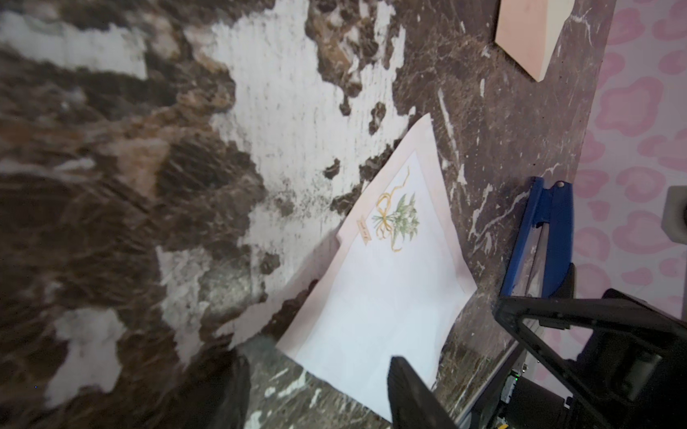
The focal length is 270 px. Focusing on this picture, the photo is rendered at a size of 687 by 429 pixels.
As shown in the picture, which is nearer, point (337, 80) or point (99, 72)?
point (99, 72)

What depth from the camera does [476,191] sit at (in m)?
0.222

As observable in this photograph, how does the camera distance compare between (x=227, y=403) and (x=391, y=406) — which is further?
(x=391, y=406)

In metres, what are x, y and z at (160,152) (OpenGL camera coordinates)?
(-0.048, 0.015, -0.067)

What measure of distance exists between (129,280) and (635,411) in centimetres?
25.0

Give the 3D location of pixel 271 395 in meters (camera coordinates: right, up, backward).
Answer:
(-0.030, -0.069, -0.109)

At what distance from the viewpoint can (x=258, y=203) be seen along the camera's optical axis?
89 millimetres

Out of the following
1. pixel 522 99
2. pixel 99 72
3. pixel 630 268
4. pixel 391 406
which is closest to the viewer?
pixel 99 72

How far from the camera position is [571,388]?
0.593ft

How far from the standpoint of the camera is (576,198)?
0.595 m

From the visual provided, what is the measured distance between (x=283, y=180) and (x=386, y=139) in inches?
2.33

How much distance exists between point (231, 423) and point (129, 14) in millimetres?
99

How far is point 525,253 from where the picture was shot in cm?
33.1

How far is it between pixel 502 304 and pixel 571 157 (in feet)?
1.327

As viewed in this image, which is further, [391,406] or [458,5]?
[458,5]

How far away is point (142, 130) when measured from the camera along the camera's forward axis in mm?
63

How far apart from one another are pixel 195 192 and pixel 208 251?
1.7 centimetres

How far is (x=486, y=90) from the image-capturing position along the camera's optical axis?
0.200 metres

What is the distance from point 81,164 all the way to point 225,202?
3.4 centimetres

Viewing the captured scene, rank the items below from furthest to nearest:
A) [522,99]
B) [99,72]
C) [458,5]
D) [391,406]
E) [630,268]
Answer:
1. [630,268]
2. [522,99]
3. [458,5]
4. [391,406]
5. [99,72]

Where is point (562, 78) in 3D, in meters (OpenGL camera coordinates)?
(0.249, 0.146, -0.341)

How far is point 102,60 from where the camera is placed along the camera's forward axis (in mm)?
56

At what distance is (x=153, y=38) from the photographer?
62mm
